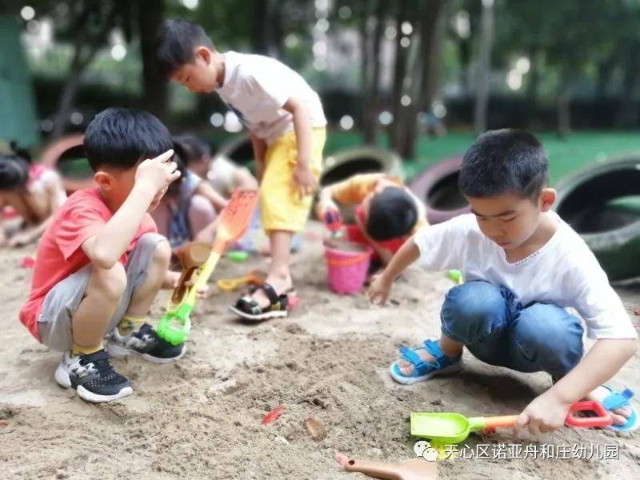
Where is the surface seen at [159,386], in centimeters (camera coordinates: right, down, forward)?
(-50, 46, 182)

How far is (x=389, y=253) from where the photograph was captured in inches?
113

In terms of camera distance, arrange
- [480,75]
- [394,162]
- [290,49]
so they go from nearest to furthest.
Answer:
[394,162] < [480,75] < [290,49]

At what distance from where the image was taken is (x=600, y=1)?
11.8m

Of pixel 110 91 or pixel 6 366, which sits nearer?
pixel 6 366

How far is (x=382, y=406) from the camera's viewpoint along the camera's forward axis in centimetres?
169

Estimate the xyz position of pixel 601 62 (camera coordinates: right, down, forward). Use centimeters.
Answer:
(729, -459, 1509)

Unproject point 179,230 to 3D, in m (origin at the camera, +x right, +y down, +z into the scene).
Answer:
(-0.77, -0.05, 3.17)

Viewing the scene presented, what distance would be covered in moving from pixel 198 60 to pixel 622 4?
12507mm

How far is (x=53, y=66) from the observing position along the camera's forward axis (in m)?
14.9

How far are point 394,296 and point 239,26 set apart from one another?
41.7ft

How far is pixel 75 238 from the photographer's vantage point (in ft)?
5.22

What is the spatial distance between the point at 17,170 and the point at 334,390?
2.56 metres

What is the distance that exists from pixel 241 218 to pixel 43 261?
726 millimetres

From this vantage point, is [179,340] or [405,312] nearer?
[179,340]

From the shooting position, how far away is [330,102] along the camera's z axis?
17000 millimetres

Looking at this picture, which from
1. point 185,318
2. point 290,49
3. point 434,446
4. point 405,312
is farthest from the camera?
point 290,49

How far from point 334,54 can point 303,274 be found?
58.2ft

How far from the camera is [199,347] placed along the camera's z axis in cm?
210

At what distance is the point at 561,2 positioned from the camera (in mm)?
12078

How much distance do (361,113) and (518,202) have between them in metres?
13.4

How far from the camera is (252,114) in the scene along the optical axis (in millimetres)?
2564

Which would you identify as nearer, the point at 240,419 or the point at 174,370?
the point at 240,419
